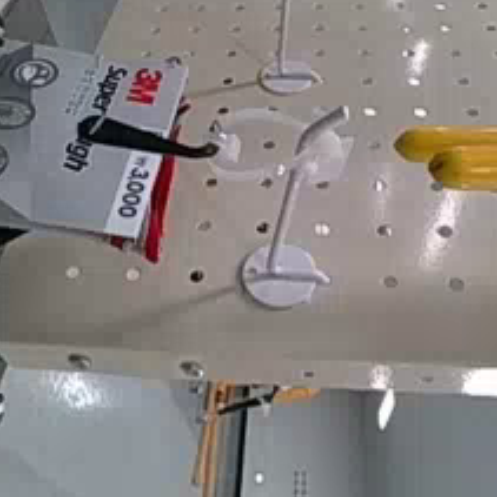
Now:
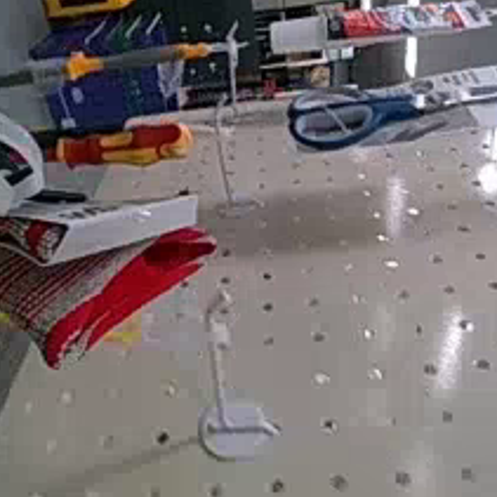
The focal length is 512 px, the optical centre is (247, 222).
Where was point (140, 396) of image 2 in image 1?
[208, 57]
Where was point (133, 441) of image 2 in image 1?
[203, 82]
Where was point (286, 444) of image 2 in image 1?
[330, 89]
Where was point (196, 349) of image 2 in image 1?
[255, 31]
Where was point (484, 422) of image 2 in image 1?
[493, 86]
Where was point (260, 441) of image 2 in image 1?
[309, 86]
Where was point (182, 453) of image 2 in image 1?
[245, 90]
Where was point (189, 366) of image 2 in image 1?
[249, 41]
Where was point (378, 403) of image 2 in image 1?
[408, 71]
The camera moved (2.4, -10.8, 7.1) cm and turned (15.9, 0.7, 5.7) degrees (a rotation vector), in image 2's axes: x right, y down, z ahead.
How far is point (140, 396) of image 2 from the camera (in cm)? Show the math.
Same point in image 1: (208, 57)
Lens distortion: small
Corrected for the turn = (208, 57) rotated by (-15.9, -0.7, -5.7) degrees = (195, 209)
Disparity in y = 209 - 396 = -187 px
Pixels from centre = 209 - 222 = -13 px
Depth = (focal length * move down - pixels from centre * move ahead) / disparity = (512 * (-10.8) - (-13) * 7.1) / (-187) = (-5529.6 - (-92.3)) / (-187) = -5437.3 / (-187) = 29.1 cm
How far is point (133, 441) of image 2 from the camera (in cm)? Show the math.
Same point in image 1: (203, 82)
Lens distortion: small
Corrected for the turn = (203, 82) rotated by (-15.9, -0.7, -5.7) degrees = (192, 232)
Disparity in y = 232 - 441 = -209 px
Pixels from centre = 232 - 222 = 10 px
Depth = (focal length * move down - pixels from centre * move ahead) / disparity = (512 * (-10.8) - 10 * 7.1) / (-209) = (-5529.6 - 71) / (-209) = -5600.6 / (-209) = 26.8 cm
